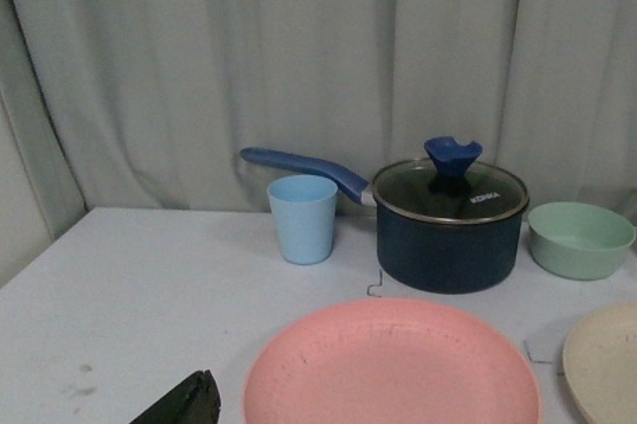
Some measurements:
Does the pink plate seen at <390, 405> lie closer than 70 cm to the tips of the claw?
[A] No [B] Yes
B
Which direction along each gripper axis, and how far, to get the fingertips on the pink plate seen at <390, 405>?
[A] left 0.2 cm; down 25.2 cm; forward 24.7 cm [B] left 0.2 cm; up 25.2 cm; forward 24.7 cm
A
